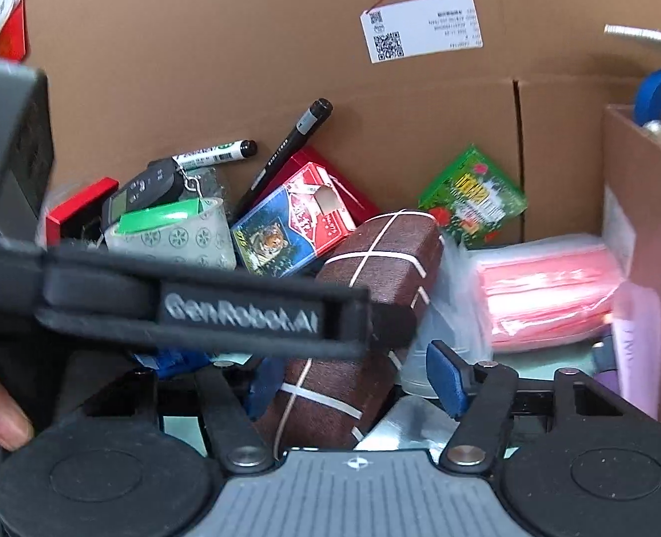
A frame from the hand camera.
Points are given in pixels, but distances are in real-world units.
point-to-point distance the point at <601, 404>–the point at <299, 26>:
283 mm
the point at <299, 26> depth estimate:
233 mm
depth reading for the point at <558, 148>:
223 mm
nearest pick (the point at <580, 183>, the point at <601, 404>):
the point at <601, 404>
